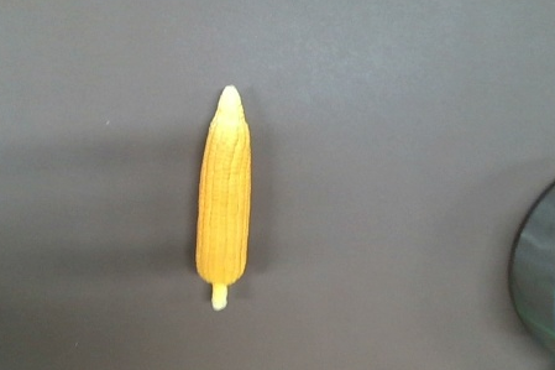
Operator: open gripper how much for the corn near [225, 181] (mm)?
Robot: 45 millimetres.
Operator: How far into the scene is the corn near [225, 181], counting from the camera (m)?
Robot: 0.430 metres.
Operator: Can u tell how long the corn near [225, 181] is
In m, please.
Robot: 0.215 metres.
